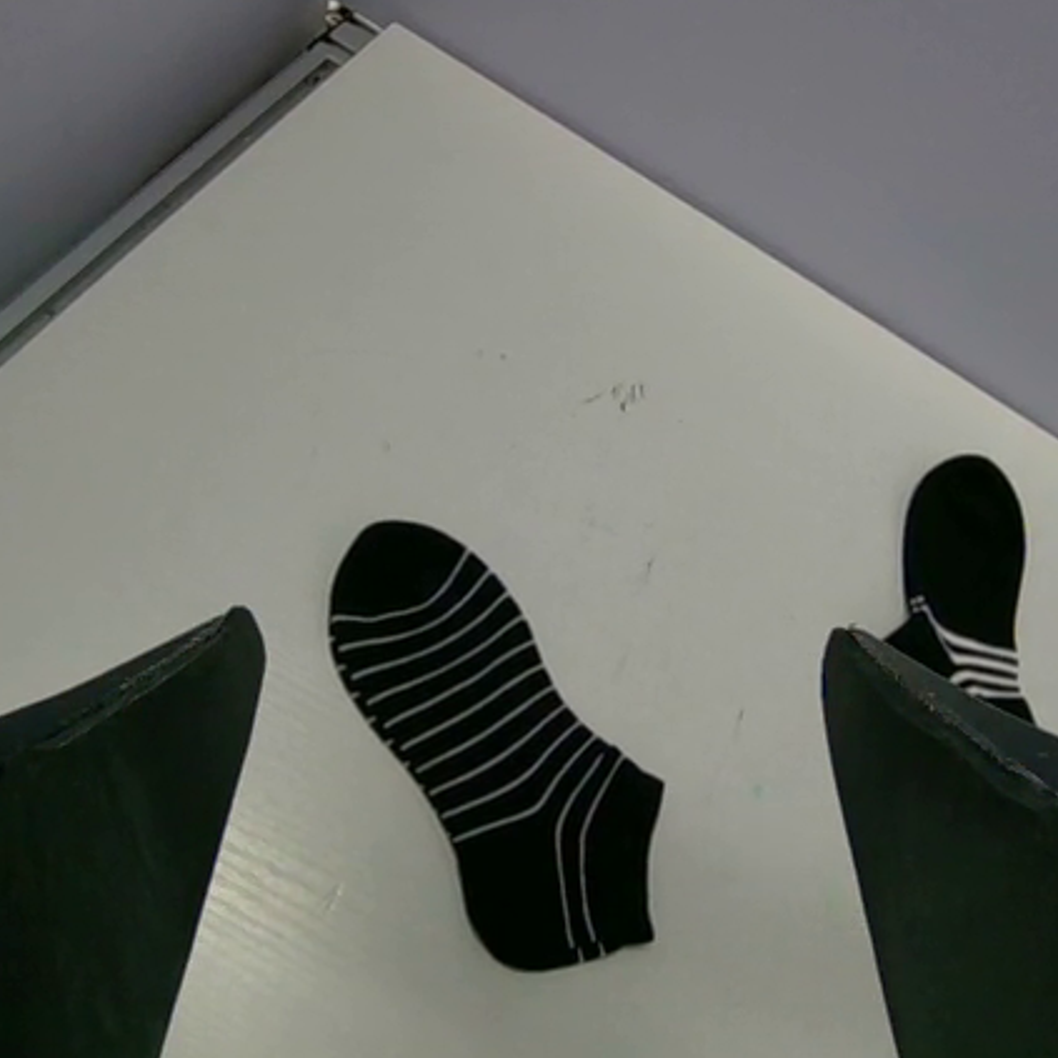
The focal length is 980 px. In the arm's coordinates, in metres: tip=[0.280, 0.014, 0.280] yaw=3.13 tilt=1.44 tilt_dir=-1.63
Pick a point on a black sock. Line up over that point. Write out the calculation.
Black sock: at (546, 811)
Spot straight below the gripper: (297, 926)
Error right in the picture ≈ 0.093 m
Error up in the picture ≈ 0.051 m
Picture right, in the arm's axes = (cos(yaw), sin(yaw)) = (cos(3.13), sin(3.13)) = (-1.000, 0.012)
Picture up, in the arm's axes = (-sin(yaw), cos(yaw)) = (-0.012, -1.000)
Move = error right × picture right + error up × picture up = 0.093 × (-1.000, 0.012) + 0.051 × (-0.012, -1.000) = (-0.094, -0.050) m
Goal = tip + move = (0.280, 0.014) + (-0.094, -0.050) = (0.186, -0.036) m
Length of the move = √((-0.094)² + (-0.050)²) = 0.106 m
Lined up before the move (within 0.02 m)? 0.106 ≥ 0.02, so no
